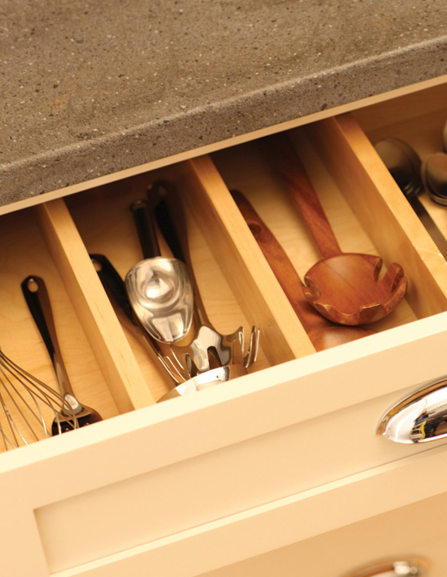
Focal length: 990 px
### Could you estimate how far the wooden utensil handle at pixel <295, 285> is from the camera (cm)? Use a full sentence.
From where the picture was taken, the wooden utensil handle at pixel <295, 285> is about 114.9 cm away.

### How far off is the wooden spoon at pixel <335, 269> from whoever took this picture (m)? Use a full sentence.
The range from the camera to the wooden spoon at pixel <335, 269> is 1.138 m.

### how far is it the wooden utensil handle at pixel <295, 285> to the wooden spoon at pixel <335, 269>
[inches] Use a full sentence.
Measured in 3D, the distance from the wooden utensil handle at pixel <295, 285> to the wooden spoon at pixel <335, 269> is 2.0 in.

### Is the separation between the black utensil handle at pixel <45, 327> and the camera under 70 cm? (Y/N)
N

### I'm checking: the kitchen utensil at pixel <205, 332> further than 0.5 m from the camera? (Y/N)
Y

